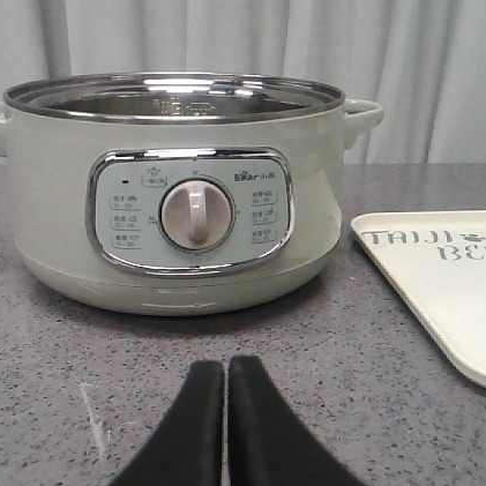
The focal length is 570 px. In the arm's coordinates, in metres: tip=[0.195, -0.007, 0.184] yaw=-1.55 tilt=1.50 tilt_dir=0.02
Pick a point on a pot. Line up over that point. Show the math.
Pot: at (173, 193)
Spot straight below the gripper: below the picture
Error right in the picture ~ -0.022 m
Error up in the picture ~ 0.197 m
Picture right, in the arm's axes = (cos(yaw), sin(yaw)) = (cos(-1.55), sin(-1.55)) = (0.021, -1.000)
Picture up, in the arm's axes = (-sin(yaw), cos(yaw)) = (1.000, 0.021)
Move = error right * picture right + error up * picture up = -0.022 * (0.021, -1.000) + 0.197 * (1.000, 0.021) = (0.197, 0.026) m
Goal = tip + move = (0.195, -0.007) + (0.197, 0.026) = (0.392, 0.019) m
Distance to move = sqrt(0.197**2 + 0.026**2) = 0.199 m
Lined up before moving (within 0.02 m)? 0.199 >= 0.02, so no
